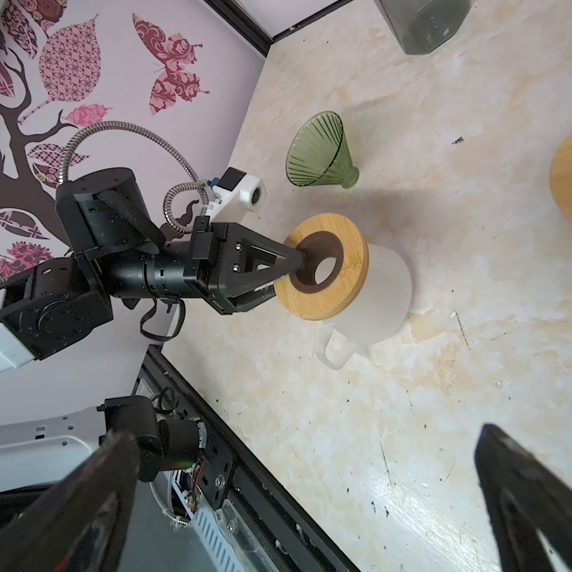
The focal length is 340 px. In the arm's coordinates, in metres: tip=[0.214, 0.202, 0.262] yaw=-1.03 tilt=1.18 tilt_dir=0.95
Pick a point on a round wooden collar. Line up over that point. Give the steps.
Round wooden collar: at (327, 236)
Where the gripper would land: (540, 458)
Error right in the picture ≈ -0.103 m
Error up in the picture ≈ 0.178 m
Picture right, in the arm's axes = (cos(yaw), sin(yaw)) = (cos(-1.03), sin(-1.03)) = (0.515, -0.857)
Picture up, in the arm's axes = (-sin(yaw), cos(yaw)) = (0.857, 0.515)
Move = error right × picture right + error up × picture up = -0.103 × (0.515, -0.857) + 0.178 × (0.857, 0.515) = (0.100, 0.180) m
Target = tip + move = (0.214, 0.202) + (0.100, 0.180) = (0.314, 0.382) m
Length of the move = √(0.100² + 0.180²) = 0.206 m
Lined up before moving (within 0.02 m)? 0.206 ≥ 0.02, so no
